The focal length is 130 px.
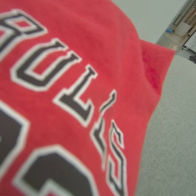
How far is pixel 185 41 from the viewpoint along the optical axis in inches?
129.06

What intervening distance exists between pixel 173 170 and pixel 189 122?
13.2cm

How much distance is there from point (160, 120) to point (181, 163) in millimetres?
70

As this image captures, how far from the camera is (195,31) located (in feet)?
9.81

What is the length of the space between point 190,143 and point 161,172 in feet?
0.32

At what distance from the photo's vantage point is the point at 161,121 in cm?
23.9

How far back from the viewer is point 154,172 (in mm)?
164

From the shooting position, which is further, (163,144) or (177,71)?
(177,71)

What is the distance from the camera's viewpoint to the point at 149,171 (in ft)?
0.53

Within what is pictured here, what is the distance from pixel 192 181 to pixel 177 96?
202mm

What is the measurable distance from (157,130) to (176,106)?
11.2cm

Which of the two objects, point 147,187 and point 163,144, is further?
point 163,144

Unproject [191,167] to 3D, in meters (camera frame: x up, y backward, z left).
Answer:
(-0.094, -0.196, -0.126)

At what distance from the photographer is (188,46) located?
3.23 metres

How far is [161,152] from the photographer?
0.624 feet

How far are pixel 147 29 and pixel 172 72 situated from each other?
1.645ft

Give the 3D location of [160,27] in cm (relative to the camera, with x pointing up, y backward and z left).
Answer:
(45.0, -89.8, -39.3)

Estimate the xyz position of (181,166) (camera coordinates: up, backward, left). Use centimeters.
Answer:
(-9.0, -18.8, -10.8)

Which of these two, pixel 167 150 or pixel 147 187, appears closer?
pixel 147 187

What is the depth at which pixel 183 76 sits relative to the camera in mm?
471

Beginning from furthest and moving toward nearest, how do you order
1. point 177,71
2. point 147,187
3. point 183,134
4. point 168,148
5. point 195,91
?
point 177,71
point 195,91
point 183,134
point 168,148
point 147,187

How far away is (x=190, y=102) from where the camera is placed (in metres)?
0.34

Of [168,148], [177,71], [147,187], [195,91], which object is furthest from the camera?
[177,71]
